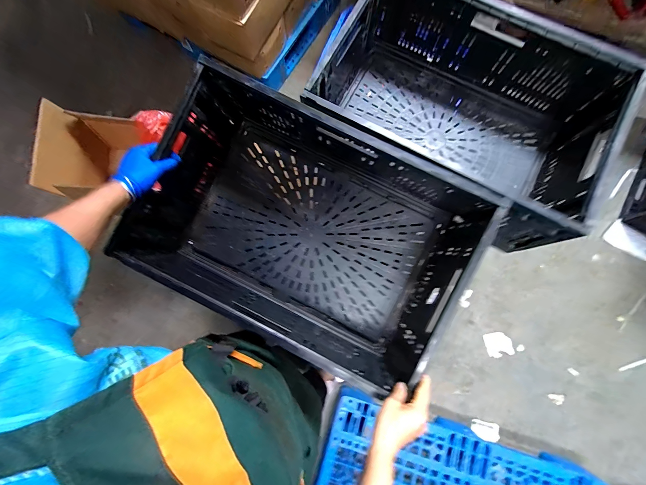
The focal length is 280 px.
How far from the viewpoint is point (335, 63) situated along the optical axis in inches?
23.55

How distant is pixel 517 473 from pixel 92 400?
1401 millimetres

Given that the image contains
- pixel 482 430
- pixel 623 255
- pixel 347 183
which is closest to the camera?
pixel 347 183

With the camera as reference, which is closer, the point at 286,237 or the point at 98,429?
the point at 98,429

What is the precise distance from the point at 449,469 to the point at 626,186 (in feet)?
4.996

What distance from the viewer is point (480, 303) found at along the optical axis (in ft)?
4.155

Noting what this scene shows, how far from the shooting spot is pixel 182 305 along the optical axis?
134.6 centimetres

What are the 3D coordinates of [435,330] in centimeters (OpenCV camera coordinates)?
(19.1, 14.8, 47.9)

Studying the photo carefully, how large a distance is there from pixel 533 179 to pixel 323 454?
1150 mm

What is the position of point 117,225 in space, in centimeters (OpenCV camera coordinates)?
(-37.0, -3.1, 50.9)

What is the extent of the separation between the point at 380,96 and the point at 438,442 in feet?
3.962

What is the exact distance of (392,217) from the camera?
27.39 inches

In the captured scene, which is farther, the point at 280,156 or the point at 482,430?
the point at 482,430

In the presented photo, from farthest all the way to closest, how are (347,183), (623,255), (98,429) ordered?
(623,255) → (347,183) → (98,429)

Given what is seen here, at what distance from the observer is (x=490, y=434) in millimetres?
1169

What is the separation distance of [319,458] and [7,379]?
1148 millimetres

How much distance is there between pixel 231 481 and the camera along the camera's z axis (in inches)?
8.32

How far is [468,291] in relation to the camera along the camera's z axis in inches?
50.47

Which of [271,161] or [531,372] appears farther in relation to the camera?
[531,372]

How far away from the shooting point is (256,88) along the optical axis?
19.28 inches

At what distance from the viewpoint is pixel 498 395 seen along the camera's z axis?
1.206m

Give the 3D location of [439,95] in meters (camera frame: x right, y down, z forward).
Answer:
(0.329, -0.415, 0.796)

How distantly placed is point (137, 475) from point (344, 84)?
854 mm
